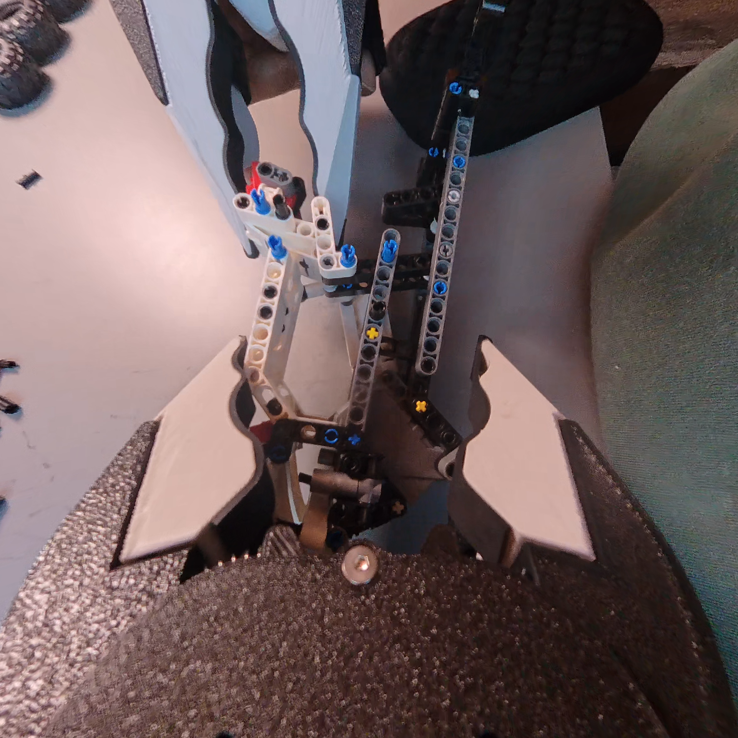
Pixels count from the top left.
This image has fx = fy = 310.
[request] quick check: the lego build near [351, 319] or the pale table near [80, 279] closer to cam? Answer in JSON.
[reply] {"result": "lego build"}
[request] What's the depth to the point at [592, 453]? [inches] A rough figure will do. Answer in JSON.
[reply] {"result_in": 3}
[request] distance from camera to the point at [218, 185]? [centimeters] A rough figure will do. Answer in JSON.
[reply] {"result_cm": 14}
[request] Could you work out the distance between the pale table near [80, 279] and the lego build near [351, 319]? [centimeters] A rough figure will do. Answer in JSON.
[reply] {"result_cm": 21}
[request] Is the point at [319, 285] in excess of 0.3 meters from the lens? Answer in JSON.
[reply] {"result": false}
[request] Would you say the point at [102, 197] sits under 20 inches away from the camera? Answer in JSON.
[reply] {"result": true}
